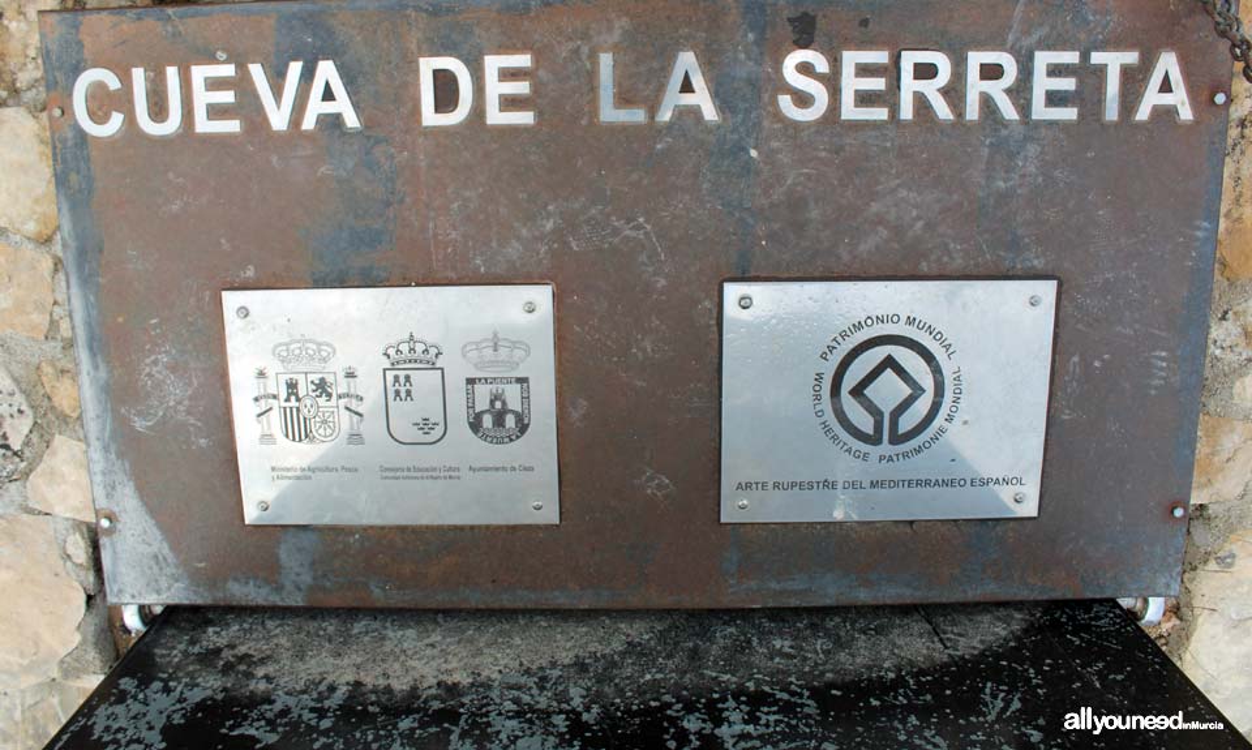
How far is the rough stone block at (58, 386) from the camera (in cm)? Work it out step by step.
Edges: (51, 360), (74, 418)
Physical size ≈ 7.7 cm
Size in the image = √((74 − 51)² + (418 − 360)²) = 62 px
Focal length ≈ 830 px
Depth = focal length × physical size ÷ size in the image = 830 × 7.7 ÷ 62 = 103.1 cm
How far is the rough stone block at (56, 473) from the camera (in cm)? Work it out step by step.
Edges: (60, 434), (60, 516)
Physical size ≈ 10.3 cm
Size in the image = 516 − 434 = 82 px
Depth = focal length × physical size ÷ size in the image = 830 × 10.3 ÷ 82 = 104.3 cm
